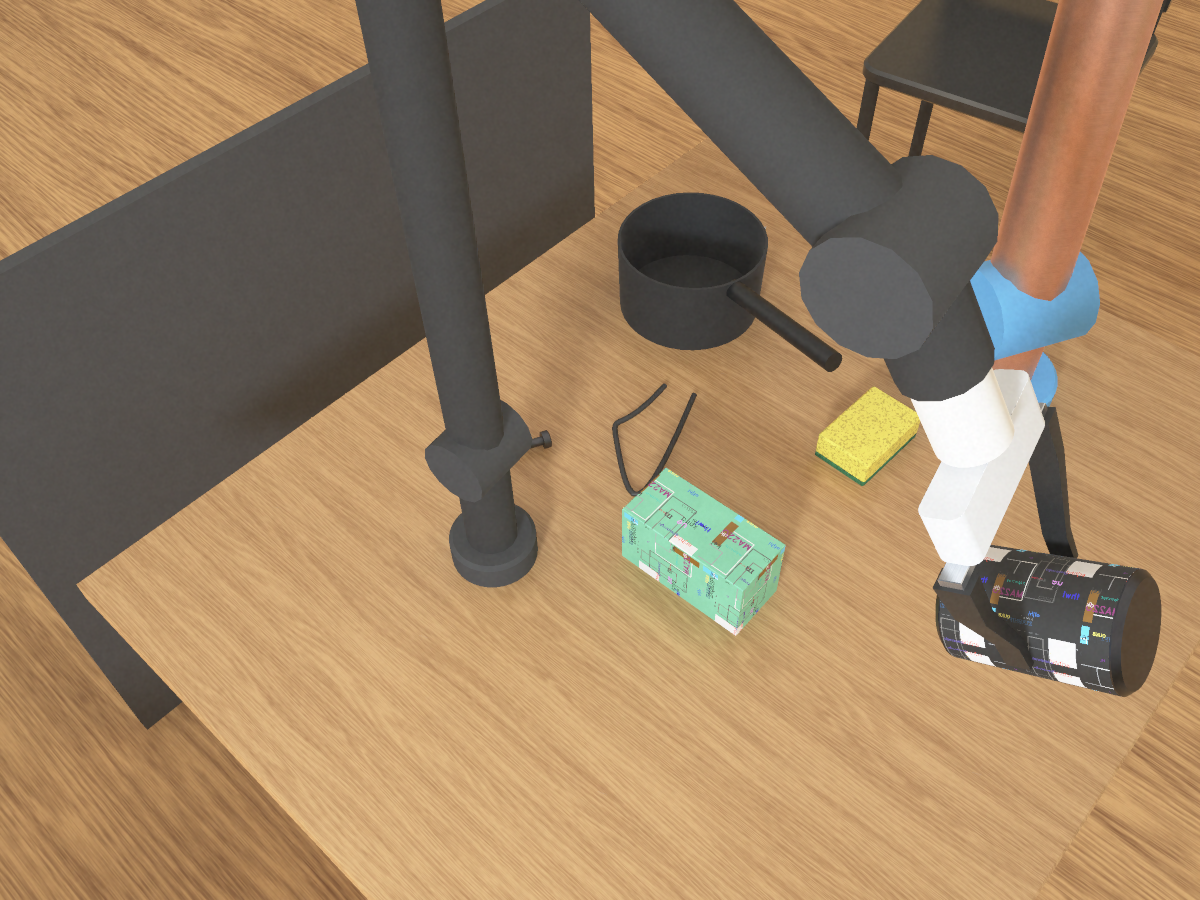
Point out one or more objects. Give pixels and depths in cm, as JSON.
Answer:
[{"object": "box", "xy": [701, 550], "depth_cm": 99.5}]

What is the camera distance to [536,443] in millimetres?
1165

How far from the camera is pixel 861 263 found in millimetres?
471

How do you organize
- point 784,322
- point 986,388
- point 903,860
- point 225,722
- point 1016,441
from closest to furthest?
point 986,388
point 1016,441
point 903,860
point 225,722
point 784,322

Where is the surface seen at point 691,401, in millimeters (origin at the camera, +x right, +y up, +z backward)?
(100, 53, -1209)

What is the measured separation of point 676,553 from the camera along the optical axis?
3.307ft

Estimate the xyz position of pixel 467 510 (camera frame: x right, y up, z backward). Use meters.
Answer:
(-0.121, -0.055, -1.005)

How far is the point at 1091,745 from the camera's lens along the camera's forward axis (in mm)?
954

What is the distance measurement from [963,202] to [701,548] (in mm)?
555

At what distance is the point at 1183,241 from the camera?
2.408 meters

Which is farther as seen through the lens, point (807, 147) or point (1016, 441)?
point (1016, 441)

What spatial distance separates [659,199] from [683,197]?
30mm

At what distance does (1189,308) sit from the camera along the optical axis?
2.274 m

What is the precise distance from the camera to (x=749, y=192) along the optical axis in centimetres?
145.1

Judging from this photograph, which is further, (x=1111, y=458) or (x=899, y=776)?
(x=1111, y=458)

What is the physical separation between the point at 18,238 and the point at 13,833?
4.673ft

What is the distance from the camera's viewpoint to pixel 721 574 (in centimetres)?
97.9

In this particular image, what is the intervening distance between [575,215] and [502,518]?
3.154 feet
